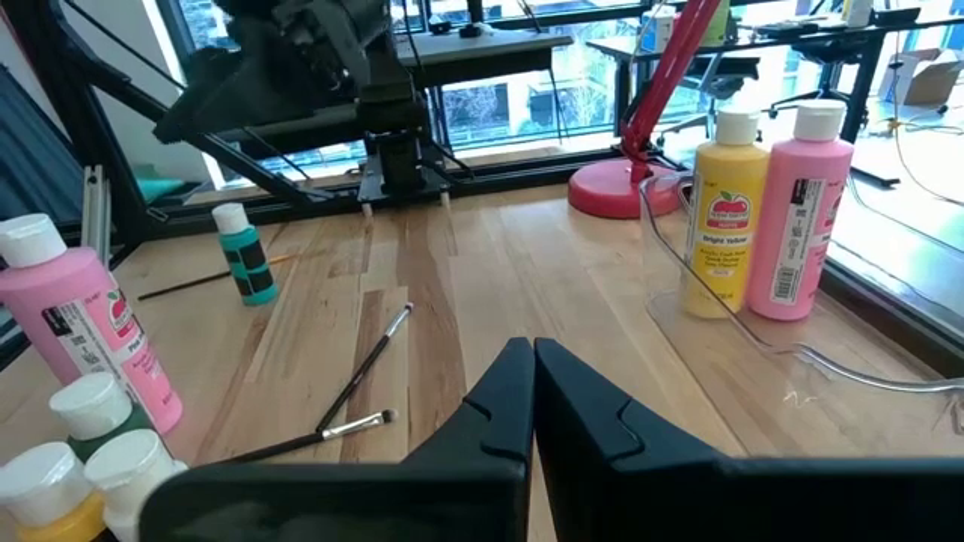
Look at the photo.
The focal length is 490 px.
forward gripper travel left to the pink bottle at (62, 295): 16.0 centimeters
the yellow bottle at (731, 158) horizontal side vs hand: Right
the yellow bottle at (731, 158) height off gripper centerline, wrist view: 1.1 centimeters up
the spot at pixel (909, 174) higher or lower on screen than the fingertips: Higher
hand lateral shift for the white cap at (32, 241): 26.8 centimeters left
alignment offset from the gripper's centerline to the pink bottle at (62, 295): 25.8 centimeters left, 5.5 centimeters down
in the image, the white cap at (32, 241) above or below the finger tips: Above
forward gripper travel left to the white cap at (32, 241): 16.4 centimeters
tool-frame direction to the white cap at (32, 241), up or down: Down
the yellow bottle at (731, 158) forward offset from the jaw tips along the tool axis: 24.6 centimeters
